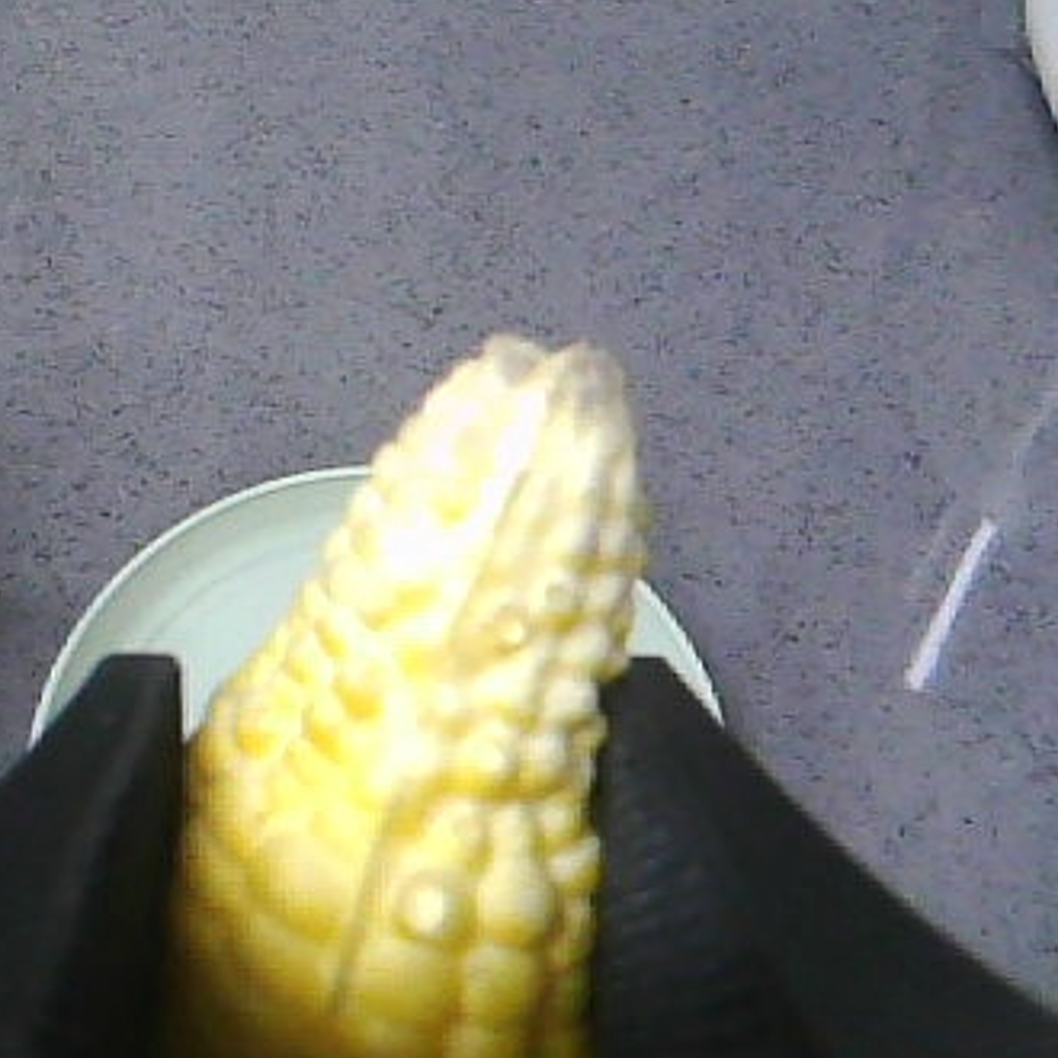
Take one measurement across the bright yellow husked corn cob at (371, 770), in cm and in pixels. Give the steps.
Actual span ~ 2.8 cm
Edge pixels: (190, 756), (586, 788)
Span in pixels = sqrt((586 - 190)**2 + (788 - 756)**2) = 397 px
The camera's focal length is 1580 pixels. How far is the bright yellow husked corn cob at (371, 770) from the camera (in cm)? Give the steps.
Distance = focal length * actual span / span in pixels = 1580 * 2.8 / 397 = 11.1 cm
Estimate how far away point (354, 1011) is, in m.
0.101
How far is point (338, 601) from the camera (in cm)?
11.5
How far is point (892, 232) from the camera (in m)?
0.623
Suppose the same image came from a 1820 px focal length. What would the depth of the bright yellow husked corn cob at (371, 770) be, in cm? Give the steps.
Distance = focal length * actual span / span in pixels = 1820 * 2.8 / 397 = 12.8 cm
